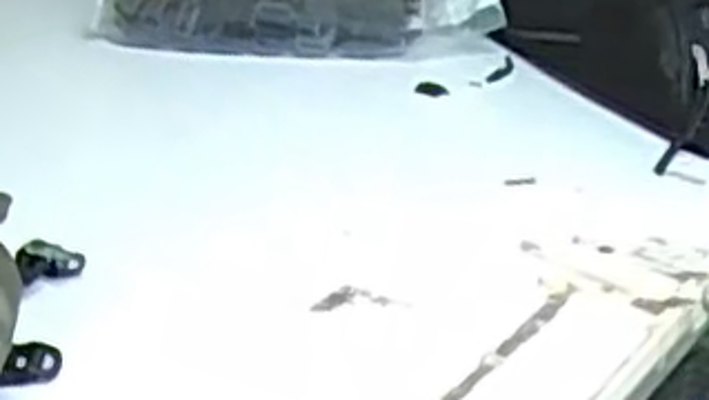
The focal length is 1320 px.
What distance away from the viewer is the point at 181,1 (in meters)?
0.91

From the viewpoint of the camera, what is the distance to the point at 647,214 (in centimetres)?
73.3

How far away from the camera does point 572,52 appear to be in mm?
877

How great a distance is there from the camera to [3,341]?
0.54m

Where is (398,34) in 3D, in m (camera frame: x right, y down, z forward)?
(0.031, -0.115, 0.911)

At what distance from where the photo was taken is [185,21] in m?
0.91

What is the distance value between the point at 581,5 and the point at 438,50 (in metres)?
0.10

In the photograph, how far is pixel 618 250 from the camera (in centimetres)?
70.5

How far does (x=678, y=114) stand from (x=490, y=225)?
0.17 m

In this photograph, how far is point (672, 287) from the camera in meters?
0.68

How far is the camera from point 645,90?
82.0cm

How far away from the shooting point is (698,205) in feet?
2.44

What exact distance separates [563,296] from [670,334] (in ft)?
0.18

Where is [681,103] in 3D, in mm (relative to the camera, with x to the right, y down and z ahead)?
(204, -61, 828)

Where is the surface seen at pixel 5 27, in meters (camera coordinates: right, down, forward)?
(-0.278, -0.137, 1.045)

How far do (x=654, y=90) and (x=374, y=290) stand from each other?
0.25 m
